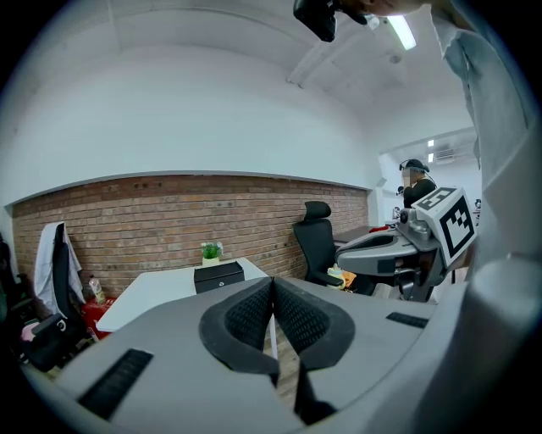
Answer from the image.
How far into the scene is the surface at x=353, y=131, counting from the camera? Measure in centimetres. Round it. approximately 196 centimetres
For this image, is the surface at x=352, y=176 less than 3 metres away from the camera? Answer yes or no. yes
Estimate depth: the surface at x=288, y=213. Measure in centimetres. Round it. approximately 133 centimetres
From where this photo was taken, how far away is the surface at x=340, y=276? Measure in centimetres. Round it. approximately 103 centimetres
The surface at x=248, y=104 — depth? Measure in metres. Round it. approximately 1.00 metres
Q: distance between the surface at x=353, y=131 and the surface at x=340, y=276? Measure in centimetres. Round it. approximately 253 centimetres
